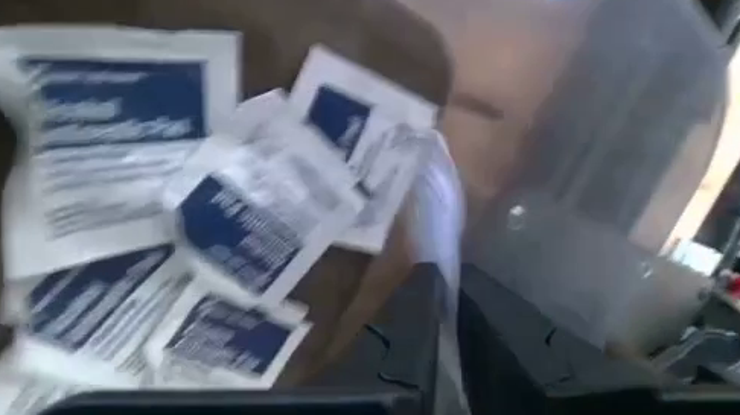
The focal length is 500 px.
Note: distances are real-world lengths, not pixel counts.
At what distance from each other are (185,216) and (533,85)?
121 mm

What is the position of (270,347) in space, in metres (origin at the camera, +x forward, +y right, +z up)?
(0.157, -0.031, -0.044)

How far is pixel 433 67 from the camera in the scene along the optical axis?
148 mm

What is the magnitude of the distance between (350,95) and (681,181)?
19.0 cm

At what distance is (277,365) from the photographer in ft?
0.530

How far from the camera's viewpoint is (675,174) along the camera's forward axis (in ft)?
0.754

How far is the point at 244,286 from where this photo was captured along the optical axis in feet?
0.467

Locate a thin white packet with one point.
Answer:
(440, 248)

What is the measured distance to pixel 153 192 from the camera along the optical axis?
0.394 ft

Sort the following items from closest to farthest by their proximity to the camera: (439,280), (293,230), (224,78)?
(439,280)
(224,78)
(293,230)

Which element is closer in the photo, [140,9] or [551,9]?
[140,9]

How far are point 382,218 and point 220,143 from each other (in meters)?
0.055

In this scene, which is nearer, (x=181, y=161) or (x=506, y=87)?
(x=181, y=161)

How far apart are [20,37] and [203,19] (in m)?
0.035

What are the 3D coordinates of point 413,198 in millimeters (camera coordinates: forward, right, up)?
(159, 14, 3)

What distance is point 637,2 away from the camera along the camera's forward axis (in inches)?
6.78

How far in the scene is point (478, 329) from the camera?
0.081m

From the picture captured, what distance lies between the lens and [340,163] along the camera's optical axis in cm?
14.1
